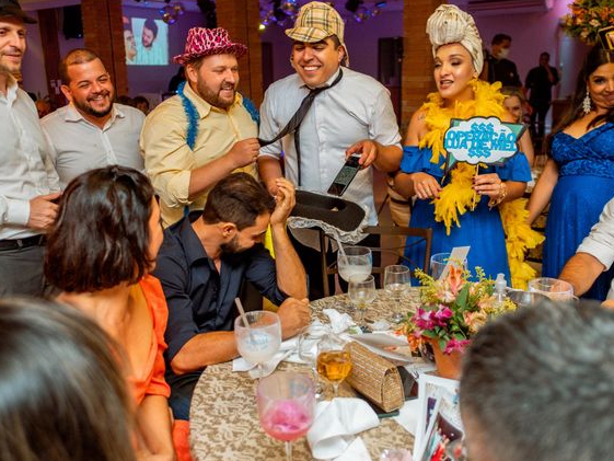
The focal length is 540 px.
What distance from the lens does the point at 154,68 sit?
1486 cm

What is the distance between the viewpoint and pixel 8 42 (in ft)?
7.40

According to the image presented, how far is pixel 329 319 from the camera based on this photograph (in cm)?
176

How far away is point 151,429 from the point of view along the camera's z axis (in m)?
1.40

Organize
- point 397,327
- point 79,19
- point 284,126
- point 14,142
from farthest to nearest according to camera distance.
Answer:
point 79,19, point 284,126, point 14,142, point 397,327

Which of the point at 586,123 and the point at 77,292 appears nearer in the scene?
the point at 77,292

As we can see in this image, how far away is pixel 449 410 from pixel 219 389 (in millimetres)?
606

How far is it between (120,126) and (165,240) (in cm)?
127

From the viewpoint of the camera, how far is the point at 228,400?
4.44 ft

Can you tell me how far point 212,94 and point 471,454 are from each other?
7.41 feet

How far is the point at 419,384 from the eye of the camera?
1249 millimetres

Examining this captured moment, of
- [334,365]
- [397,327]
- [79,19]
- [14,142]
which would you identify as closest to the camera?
[334,365]

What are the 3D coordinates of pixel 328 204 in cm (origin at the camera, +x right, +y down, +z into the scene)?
(10, -12, 250)

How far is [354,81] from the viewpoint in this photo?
2.67m

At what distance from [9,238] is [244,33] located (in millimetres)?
6300

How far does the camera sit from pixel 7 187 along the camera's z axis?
2.31m

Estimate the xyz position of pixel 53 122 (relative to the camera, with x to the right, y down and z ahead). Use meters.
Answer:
(-1.33, -0.57, 2.82)

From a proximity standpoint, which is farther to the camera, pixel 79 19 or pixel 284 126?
pixel 79 19

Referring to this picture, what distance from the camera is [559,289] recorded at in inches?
58.6

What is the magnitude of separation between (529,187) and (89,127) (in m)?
3.02

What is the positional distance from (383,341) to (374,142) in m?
1.28

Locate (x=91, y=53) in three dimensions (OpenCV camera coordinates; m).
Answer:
(-1.13, -0.93, 2.81)

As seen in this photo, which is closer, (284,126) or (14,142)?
(14,142)
